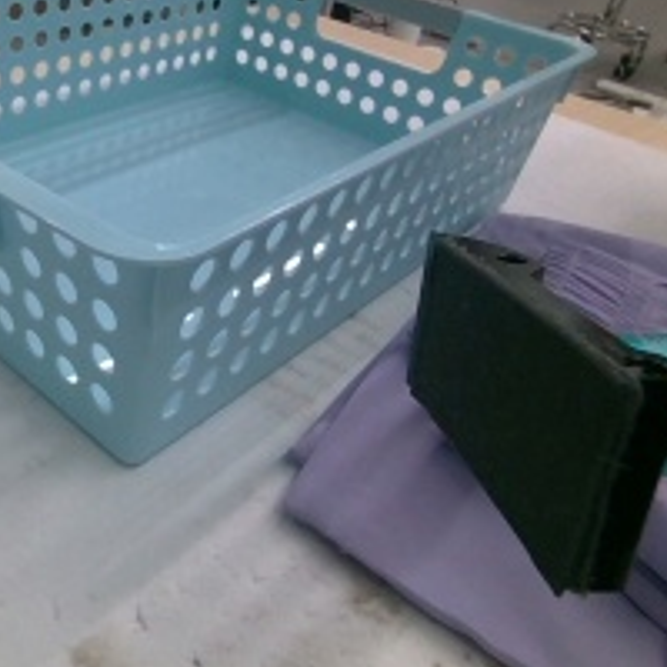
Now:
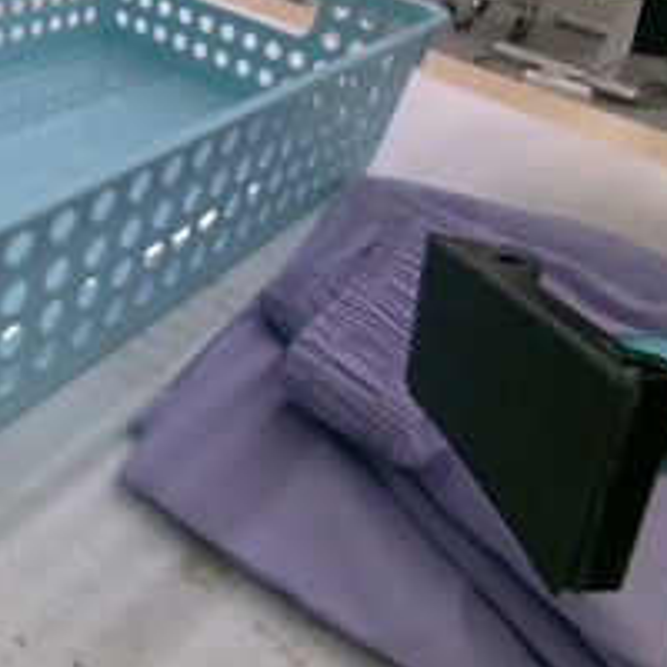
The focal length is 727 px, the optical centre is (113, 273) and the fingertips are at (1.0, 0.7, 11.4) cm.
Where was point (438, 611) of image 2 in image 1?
[635, 662]
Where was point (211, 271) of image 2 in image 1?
[354, 305]
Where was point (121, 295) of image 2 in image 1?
[277, 324]
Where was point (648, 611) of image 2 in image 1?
out of view
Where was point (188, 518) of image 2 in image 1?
[356, 551]
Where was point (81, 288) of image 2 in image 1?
[246, 316]
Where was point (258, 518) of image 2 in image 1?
[429, 555]
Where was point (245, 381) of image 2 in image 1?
[400, 416]
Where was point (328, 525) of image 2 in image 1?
[502, 566]
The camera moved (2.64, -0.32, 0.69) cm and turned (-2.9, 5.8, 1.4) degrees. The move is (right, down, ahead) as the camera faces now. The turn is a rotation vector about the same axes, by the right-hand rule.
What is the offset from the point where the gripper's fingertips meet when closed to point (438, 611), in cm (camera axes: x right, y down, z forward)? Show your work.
Same point in image 1: (635, 662)
Lens distortion: small
Without the rotation = (635, 662) rotated by (2.9, -5.8, -1.4) degrees = (528, 583)
Parallax in x = 528 - 438 = 90 px
Pixels from centre = 528 - 113 = 415 px
Depth = (focal length * move right - pixels from centre * move ahead) / parallax = (727 * 2.64 - 415 * 0.69) / 90 = (1919.28 - 286.35) / 90 = 1632.93 / 90 = 18.1 cm
Right of the camera = (x - centre x) * depth / focal length = (438 - 113) * 18.1 / 727 = 8.1 cm
Down from the camera = (y - centre y) * depth / focal length = (611 - 273) * 18.1 / 727 = 8.4 cm
From the fingertips = (right, down, depth) - fingertips = (8.1, 8.4, 18.1) - (1.0, 0.7, 11.4) = (7.1, 7.7, 6.7) cm
Is that point where the fingertips would close? no
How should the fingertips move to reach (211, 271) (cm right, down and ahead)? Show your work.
Same point in image 1: (354, 305)
Lens distortion: small
Without the rotation = (354, 305) rotated by (2.9, -5.8, -1.4) degrees = (275, 263)
Parallax in x = 275 - 211 = 64 px
Pixels from centre = 275 - 113 = 162 px
Depth = (focal length * move right - pixels from centre * move ahead) / parallax = (727 * 2.64 - 162 * 0.69) / 64 = (1919.28 - 111.78) / 64 = 1807.5 / 64 = 28.2 cm
Right of the camera = (x - centre x) * depth / focal length = (211 - 113) * 28.2 / 727 = 3.8 cm
Down from the camera = (y - centre y) * depth / focal length = (271 - 273) * 28.2 / 727 = -0.1 cm
From the fingertips = (right, down, depth) - fingertips = (3.8, -0.1, 28.2) - (1.0, 0.7, 11.4) = (2.8, -0.8, 16.8) cm
Is that point where the fingertips would close? no
